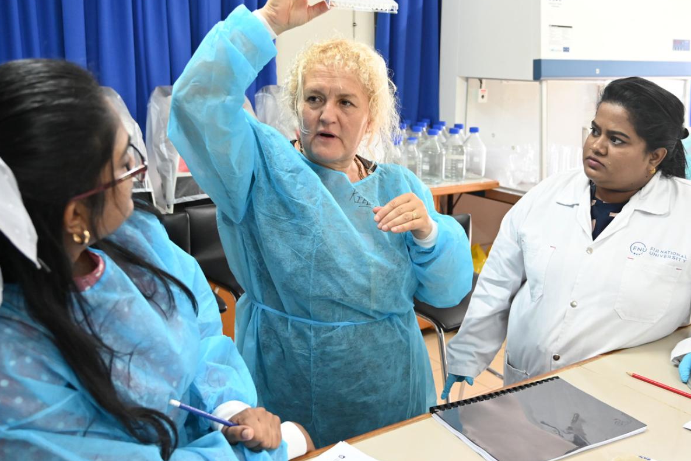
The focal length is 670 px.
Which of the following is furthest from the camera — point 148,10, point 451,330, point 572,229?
point 148,10

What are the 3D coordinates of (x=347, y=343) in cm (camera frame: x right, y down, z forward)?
(0, 24, 145)

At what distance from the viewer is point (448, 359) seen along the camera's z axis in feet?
5.54

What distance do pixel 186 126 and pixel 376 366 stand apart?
2.14 feet

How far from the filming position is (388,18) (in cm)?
360

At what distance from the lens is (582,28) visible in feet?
11.2

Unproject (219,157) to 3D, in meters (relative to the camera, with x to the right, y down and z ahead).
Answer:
(-0.24, -0.14, 1.29)

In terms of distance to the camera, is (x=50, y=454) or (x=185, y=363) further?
(x=185, y=363)

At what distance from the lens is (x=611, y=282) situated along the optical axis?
4.92ft

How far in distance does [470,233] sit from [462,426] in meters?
2.22

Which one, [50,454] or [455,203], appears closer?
[50,454]

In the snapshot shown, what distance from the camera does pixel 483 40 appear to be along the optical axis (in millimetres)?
3521

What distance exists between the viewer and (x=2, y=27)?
2.58 metres

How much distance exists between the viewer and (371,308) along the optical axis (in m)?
1.44

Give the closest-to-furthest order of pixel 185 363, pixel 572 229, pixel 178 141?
pixel 185 363 < pixel 178 141 < pixel 572 229

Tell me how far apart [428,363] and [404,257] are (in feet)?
1.02

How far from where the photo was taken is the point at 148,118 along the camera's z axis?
2.82 meters

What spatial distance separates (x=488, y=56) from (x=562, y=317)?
89.6 inches

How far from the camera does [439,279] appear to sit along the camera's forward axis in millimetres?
1451

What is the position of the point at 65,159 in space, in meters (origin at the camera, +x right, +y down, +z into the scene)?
(-0.30, -0.08, 0.74)

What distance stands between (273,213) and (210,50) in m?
0.35

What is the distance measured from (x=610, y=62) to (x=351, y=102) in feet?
8.66
